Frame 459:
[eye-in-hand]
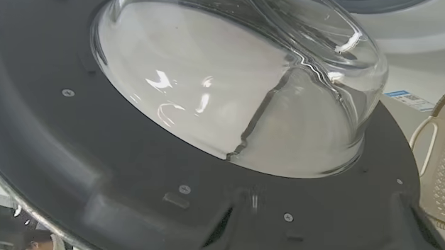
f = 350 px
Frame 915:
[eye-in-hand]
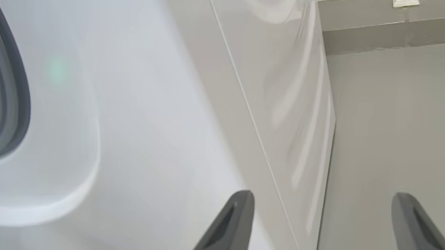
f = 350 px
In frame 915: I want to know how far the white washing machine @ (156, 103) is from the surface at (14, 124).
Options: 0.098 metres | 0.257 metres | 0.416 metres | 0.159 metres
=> 0.159 metres
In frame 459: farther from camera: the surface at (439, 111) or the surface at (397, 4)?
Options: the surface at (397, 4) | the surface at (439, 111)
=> the surface at (439, 111)
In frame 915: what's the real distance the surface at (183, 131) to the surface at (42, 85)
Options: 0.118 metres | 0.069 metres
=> 0.118 metres
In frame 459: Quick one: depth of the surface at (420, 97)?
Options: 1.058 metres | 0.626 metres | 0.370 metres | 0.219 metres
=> 0.626 metres
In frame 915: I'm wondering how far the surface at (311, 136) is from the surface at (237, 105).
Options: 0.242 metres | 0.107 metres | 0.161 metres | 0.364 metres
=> 0.242 metres
